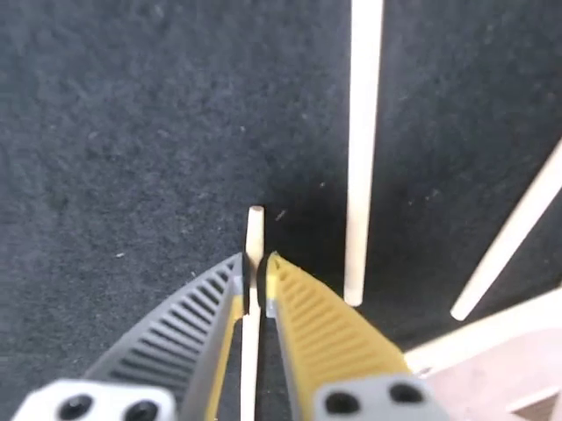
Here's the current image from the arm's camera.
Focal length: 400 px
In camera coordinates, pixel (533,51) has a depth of 89 millimetres.
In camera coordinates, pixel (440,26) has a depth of 87 millimetres.
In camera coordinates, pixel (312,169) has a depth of 106 millimetres.
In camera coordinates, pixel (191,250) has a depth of 122 millimetres.
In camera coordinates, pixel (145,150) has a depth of 106 millimetres.
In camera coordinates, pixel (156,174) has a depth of 109 millimetres.
